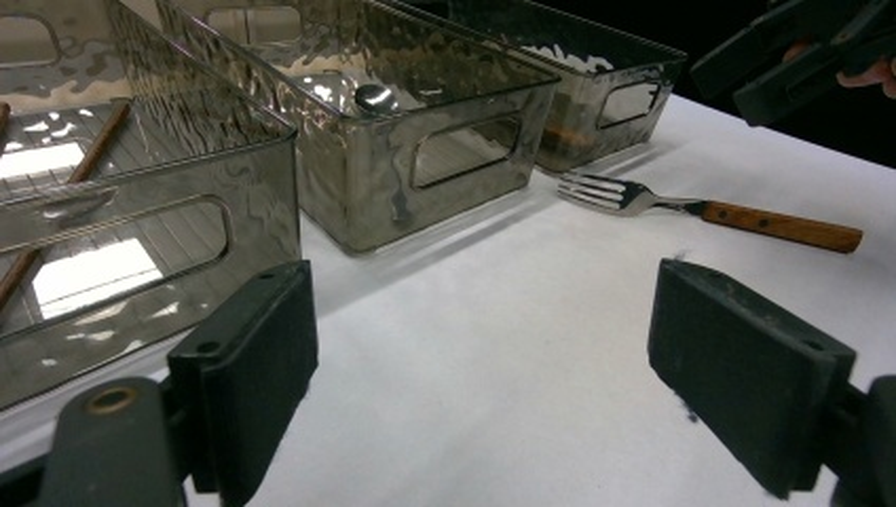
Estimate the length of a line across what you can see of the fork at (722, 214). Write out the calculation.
Physical span ≈ 20.4 cm
Opposite edges: (558, 187), (861, 237)
Span in pixels = √((861 - 558)² + (237 - 187)²) = 307 px
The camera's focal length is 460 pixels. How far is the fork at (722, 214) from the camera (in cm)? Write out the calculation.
Depth = focal length · physical span / span in pixels = 460 · 20.4 / 307 = 30.6 cm
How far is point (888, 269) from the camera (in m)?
0.30
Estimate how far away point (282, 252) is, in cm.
20.4
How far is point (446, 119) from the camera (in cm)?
22.5
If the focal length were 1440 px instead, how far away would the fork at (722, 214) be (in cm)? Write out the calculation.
Depth = focal length · physical span / span in pixels = 1440 · 20.4 / 307 = 95.7 cm
